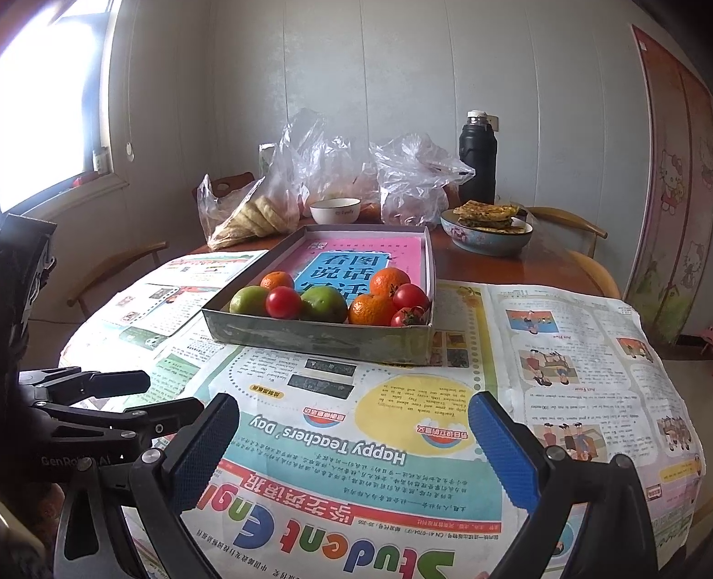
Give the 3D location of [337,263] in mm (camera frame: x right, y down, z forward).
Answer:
(-28, -38, 410)

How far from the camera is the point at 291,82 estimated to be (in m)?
1.082

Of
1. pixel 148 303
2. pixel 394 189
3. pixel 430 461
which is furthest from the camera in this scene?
pixel 394 189

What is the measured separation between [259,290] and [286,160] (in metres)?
0.451

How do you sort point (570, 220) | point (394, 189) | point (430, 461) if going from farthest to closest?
point (570, 220) > point (394, 189) > point (430, 461)

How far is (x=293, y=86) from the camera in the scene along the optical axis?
3.587 feet

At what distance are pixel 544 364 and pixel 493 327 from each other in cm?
7.1

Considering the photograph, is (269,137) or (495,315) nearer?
(495,315)

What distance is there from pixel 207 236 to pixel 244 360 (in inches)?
18.68

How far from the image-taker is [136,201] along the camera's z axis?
0.891m

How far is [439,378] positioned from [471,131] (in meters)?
0.645

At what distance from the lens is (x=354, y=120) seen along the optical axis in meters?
1.133

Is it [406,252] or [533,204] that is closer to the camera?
[406,252]

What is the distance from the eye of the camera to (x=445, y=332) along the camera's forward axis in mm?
269

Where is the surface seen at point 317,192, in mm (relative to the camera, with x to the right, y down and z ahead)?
(-97, -242, 665)

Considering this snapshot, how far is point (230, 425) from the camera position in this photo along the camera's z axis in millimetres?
96

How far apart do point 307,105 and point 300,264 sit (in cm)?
112.9

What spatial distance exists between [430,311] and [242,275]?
0.766 ft

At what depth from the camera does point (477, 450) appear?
14.9cm

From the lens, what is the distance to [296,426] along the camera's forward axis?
0.176m

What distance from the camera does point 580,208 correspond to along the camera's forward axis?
1010 millimetres

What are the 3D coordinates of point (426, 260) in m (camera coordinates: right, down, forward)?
(0.104, -0.044, 0.408)

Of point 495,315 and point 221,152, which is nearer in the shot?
point 495,315
